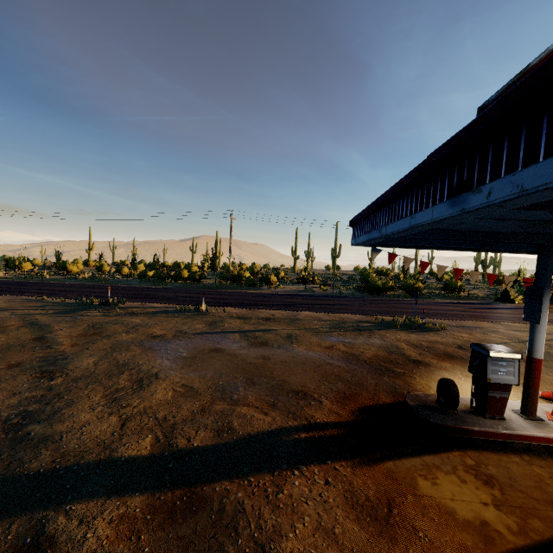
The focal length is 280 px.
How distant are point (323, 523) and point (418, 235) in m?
5.49

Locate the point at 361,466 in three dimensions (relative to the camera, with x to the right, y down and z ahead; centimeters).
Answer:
(148, 329, 479)

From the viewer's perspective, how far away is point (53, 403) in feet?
20.7

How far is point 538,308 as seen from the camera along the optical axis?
19.7ft

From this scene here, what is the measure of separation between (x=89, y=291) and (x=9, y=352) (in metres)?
14.7

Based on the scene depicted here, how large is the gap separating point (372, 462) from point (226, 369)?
4.90 m

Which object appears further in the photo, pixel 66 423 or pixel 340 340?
pixel 340 340

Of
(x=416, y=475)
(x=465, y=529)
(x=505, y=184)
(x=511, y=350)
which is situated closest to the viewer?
(x=505, y=184)

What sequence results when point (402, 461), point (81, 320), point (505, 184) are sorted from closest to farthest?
point (505, 184)
point (402, 461)
point (81, 320)

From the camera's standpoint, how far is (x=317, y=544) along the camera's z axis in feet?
11.2

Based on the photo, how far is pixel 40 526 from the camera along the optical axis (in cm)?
346

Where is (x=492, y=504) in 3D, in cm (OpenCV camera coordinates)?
(322, 338, 411)

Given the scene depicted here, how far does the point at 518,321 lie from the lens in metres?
16.4

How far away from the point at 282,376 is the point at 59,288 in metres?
24.7

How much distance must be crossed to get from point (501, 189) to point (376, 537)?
431 centimetres

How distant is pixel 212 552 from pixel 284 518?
38.5 inches

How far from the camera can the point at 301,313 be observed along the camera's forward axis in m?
16.9

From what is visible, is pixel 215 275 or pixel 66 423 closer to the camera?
pixel 66 423

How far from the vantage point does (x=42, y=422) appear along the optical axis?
18.1 ft

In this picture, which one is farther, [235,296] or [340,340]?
[235,296]

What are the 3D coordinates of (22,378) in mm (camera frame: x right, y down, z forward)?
(-6818, 2753, 7434)

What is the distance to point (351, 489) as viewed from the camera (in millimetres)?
4277

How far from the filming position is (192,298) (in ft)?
68.2
